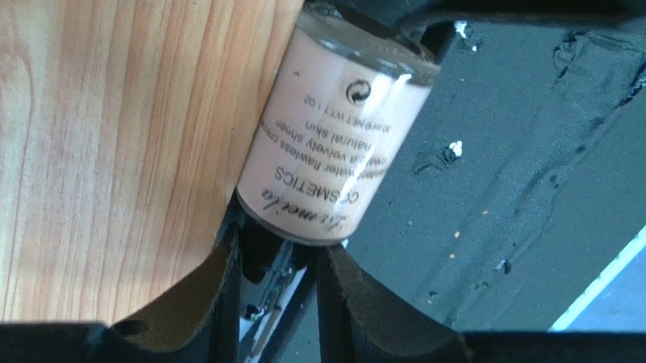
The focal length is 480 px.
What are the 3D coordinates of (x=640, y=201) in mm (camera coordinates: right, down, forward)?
(112, 7, 177)

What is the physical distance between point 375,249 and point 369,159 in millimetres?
53

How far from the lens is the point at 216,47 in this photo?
0.103 metres

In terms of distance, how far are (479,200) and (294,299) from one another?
0.225 feet

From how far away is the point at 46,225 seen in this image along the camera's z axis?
0.382 ft

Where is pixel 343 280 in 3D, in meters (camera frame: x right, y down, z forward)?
(0.004, 0.021, 0.099)

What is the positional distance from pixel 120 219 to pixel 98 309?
36 millimetres

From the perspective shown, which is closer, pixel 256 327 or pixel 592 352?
pixel 592 352

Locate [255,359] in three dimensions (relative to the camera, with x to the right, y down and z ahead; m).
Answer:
(-0.026, 0.067, 0.177)

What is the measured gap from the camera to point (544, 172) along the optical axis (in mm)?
154

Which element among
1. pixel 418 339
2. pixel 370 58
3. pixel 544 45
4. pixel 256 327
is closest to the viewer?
pixel 418 339

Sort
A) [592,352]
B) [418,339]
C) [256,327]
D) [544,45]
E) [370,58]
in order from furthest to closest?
[256,327], [544,45], [370,58], [418,339], [592,352]

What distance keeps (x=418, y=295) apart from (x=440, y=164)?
57 millimetres

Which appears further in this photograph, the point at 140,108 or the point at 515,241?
the point at 515,241

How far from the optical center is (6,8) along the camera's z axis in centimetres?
8.6

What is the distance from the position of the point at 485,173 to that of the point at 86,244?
117 millimetres

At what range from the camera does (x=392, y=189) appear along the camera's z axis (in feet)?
0.469

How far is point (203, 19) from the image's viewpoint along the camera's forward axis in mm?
99

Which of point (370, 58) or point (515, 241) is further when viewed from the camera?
point (515, 241)

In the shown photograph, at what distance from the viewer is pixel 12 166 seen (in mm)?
104

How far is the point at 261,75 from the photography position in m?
0.110

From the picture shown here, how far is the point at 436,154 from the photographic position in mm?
140

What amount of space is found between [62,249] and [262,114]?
6.5cm
